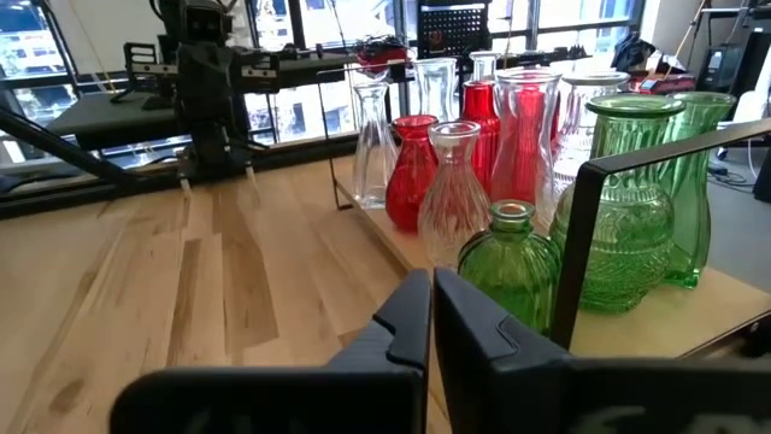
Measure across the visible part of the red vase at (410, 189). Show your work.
True size ≈ 10.6 cm
Endpoints: (406, 230), (418, 116)
Size in the image = √((418 − 406)² + (230 − 116)²) = 115 px
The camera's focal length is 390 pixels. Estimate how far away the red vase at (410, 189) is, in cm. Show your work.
Depth = focal length × true size / size in the image = 390 × 10.6 / 115 = 35.9 cm
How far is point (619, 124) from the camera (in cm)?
21.4
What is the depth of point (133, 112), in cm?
99.1
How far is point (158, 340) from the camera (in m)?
0.331
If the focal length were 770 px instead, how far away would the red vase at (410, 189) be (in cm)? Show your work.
Depth = focal length × true size / size in the image = 770 × 10.6 / 115 = 71.0 cm
